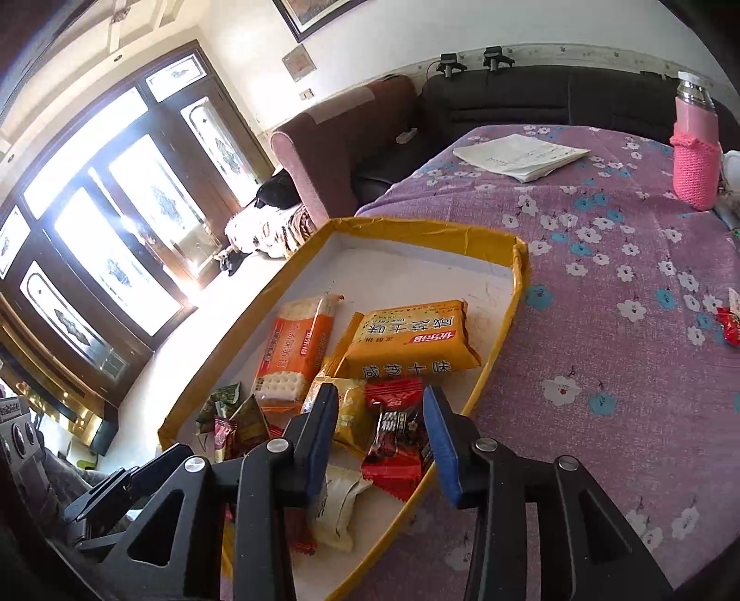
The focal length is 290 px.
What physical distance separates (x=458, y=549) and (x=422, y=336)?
136mm

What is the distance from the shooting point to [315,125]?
1.036 metres

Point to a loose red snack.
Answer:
(729,324)

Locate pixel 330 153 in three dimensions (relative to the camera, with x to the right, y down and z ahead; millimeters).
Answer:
(-217, -767, 1158)

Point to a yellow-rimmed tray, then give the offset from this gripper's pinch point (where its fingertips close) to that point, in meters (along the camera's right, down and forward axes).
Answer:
[518,278], offset (0.094, -0.063, 0.045)

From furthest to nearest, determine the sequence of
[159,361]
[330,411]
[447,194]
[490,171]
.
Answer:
1. [159,361]
2. [490,171]
3. [447,194]
4. [330,411]

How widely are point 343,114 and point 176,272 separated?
2273 millimetres

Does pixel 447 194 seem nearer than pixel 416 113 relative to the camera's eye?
Yes

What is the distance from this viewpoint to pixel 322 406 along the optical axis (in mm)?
100

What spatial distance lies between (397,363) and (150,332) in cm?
310.9

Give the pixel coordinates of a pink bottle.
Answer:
[694, 153]

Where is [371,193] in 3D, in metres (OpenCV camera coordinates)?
(-0.028, -0.596, 1.270)

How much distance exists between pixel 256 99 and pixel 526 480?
3375 mm

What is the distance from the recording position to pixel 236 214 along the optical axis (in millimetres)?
2726

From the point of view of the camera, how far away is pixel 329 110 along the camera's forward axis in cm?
105.6

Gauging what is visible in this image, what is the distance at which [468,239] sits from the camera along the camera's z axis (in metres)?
0.233

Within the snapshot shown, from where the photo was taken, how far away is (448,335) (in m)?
0.171

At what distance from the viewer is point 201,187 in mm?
2314

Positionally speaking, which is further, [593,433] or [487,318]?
[487,318]

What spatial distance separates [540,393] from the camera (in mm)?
160
